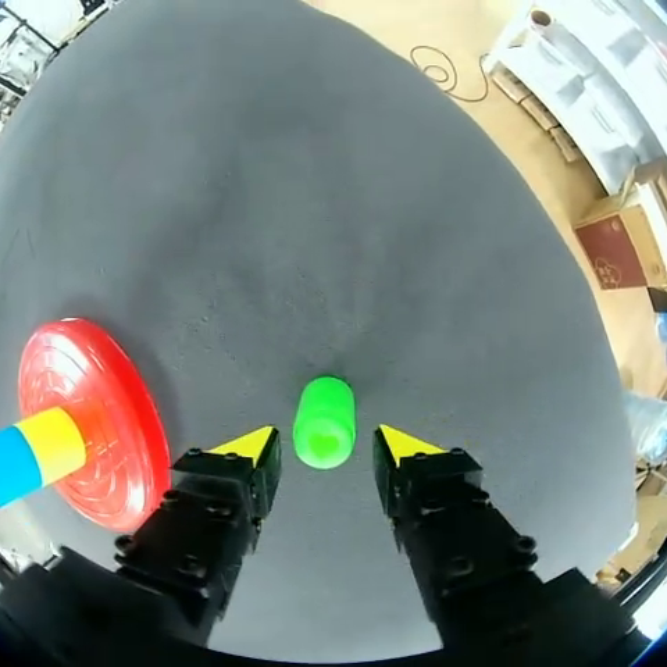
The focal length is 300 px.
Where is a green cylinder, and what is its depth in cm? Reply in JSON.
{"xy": [327, 409], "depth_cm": 11.7}
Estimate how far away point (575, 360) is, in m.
0.15
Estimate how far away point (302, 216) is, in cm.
14.9
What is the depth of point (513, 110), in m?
0.81
